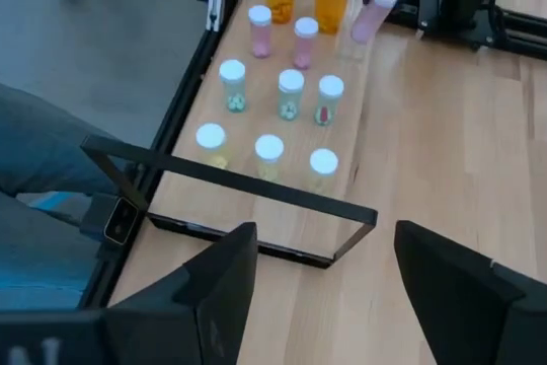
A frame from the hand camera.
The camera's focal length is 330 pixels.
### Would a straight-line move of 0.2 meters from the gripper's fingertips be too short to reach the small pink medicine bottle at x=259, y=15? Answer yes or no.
Yes.

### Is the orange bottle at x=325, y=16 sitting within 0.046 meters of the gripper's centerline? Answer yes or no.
No.

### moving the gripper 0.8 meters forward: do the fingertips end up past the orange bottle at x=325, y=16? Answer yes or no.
Yes.

